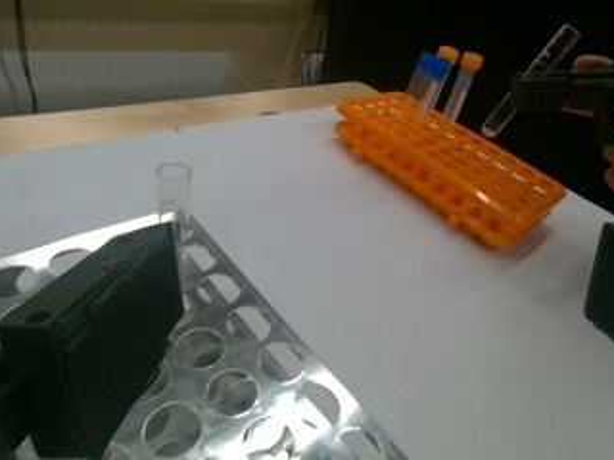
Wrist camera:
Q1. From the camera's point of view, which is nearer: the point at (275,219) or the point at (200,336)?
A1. the point at (200,336)

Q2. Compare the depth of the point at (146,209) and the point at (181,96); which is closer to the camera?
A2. the point at (146,209)

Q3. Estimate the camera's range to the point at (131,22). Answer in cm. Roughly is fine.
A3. approximately 142 cm

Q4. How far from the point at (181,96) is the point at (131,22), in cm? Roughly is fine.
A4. approximately 58 cm

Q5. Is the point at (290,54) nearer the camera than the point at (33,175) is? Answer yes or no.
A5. no

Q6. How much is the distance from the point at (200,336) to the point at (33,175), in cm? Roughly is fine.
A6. approximately 26 cm

